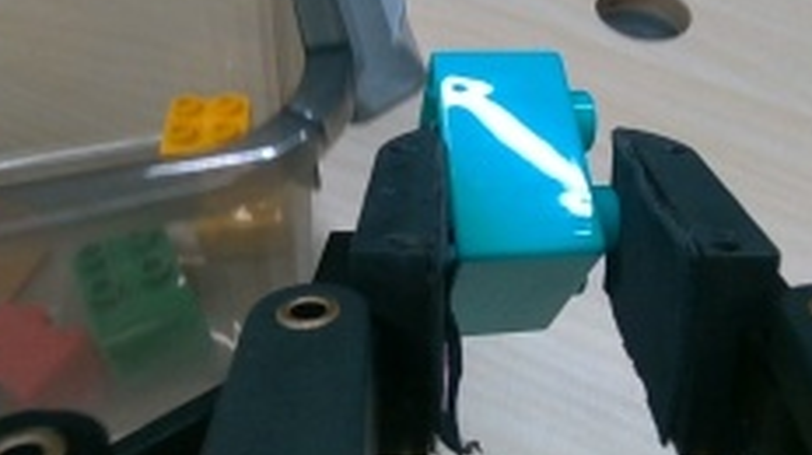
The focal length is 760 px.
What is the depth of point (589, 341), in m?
0.267
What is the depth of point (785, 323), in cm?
6.8
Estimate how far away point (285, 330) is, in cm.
6.6
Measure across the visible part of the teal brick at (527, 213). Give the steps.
True size ≈ 4.1 cm
Opposite edges: (503, 51), (544, 328)
Size in pixels = √((544 − 503)² + (328 − 51)²) = 280 px
